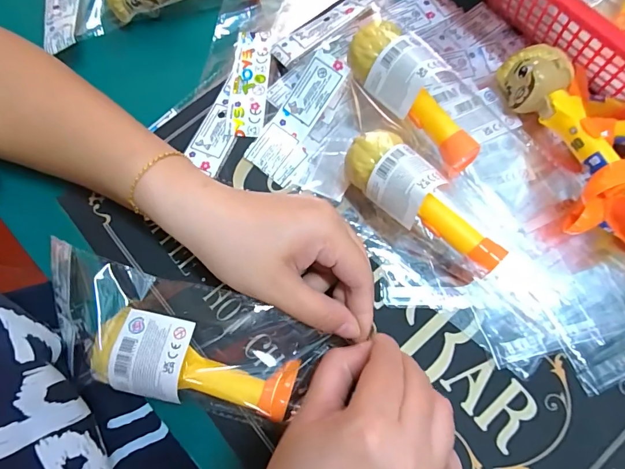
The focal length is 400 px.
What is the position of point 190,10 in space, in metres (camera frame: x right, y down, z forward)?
(-0.107, -0.196, 0.349)

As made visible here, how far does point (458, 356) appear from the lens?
262mm

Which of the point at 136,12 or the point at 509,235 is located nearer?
the point at 509,235

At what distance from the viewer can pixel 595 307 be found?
266 millimetres

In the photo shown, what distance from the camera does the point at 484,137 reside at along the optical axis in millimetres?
302

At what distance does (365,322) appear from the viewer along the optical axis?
0.792 ft

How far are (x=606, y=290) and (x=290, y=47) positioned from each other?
291mm

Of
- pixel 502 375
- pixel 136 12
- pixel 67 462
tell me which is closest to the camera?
pixel 67 462

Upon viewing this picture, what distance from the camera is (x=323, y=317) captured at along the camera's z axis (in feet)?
0.753

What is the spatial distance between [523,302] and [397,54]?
18.6cm

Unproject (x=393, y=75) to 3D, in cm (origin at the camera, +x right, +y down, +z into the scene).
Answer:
(5.4, -10.6, 26.7)

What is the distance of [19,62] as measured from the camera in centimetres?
26.1

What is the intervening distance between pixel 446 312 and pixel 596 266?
0.360 ft

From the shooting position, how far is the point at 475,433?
0.815ft

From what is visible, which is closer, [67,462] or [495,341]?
[67,462]

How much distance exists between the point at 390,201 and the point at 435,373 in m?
0.115

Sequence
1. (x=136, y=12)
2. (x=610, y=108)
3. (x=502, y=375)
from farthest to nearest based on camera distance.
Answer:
1. (x=136, y=12)
2. (x=610, y=108)
3. (x=502, y=375)

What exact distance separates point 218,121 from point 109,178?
4.33 inches

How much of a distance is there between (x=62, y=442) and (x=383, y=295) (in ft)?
0.673

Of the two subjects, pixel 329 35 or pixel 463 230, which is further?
pixel 329 35

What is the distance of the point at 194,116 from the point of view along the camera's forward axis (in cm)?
31.8

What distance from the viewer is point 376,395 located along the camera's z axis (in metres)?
0.189

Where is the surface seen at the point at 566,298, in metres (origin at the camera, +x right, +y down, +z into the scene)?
(0.170, 0.043, 0.267)
